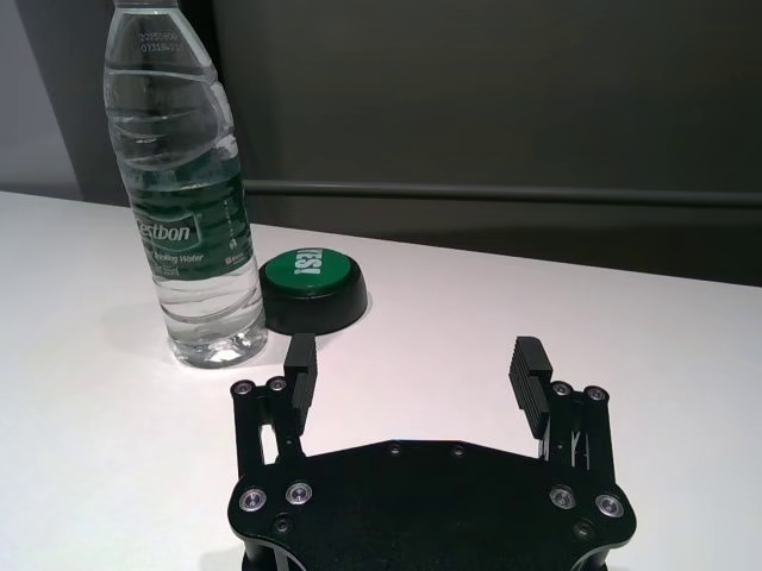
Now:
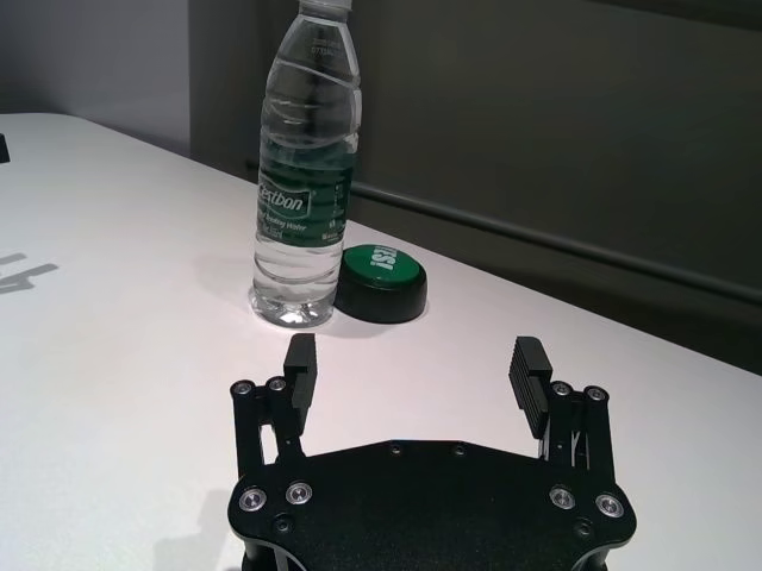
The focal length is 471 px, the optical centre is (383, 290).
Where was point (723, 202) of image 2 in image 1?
[640, 113]
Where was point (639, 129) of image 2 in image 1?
[544, 58]
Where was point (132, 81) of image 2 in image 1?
out of view
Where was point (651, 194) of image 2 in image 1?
[571, 121]
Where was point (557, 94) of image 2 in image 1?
[455, 41]
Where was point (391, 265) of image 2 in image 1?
[317, 269]
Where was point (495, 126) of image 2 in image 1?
[402, 89]
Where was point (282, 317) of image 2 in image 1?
[212, 357]
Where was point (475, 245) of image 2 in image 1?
[413, 215]
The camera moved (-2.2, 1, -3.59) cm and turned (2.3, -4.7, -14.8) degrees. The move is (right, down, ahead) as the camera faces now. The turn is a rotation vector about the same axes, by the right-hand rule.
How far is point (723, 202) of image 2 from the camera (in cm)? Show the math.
Match in image 1: (640, 113)
Lens distortion: small
With the camera's turn undone = (640, 113) rotated by (-2.3, 4.7, 14.8) degrees = (726, 204)
Disparity in x = 726 - 723 = 3 px, too small to triangulate
Depth by eye: about 81.4 cm
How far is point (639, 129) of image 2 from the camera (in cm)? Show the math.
Match in image 1: (544, 58)
Lens distortion: small
With the camera's turn undone = (544, 58) rotated by (-2.3, 4.7, 14.8) degrees = (638, 127)
Disparity in y = 127 - 129 = -2 px, too small to triangulate
Depth by eye: about 81.3 cm
